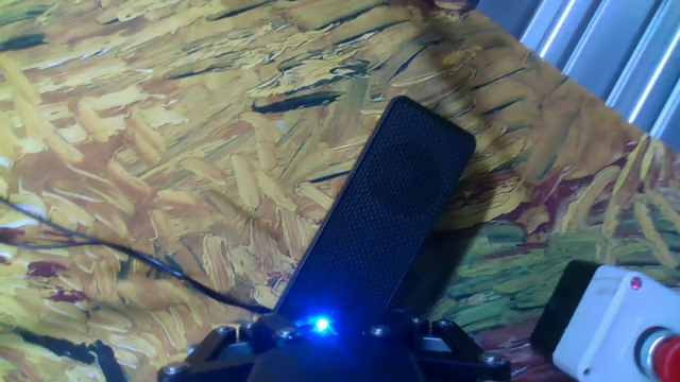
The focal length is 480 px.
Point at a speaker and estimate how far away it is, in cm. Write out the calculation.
Pixel: (384, 215)
Edge pixels: (326, 317), (438, 116)
Span in pixels = √((438 - 326)² + (317 - 116)²) = 230 px
Physical span ≈ 13.3 cm
Depth = focal length × physical span / span in pixels = 480 × 13.3 / 230 = 27.8 cm
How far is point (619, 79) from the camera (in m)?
0.34
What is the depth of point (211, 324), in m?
0.33
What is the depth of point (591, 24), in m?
0.34
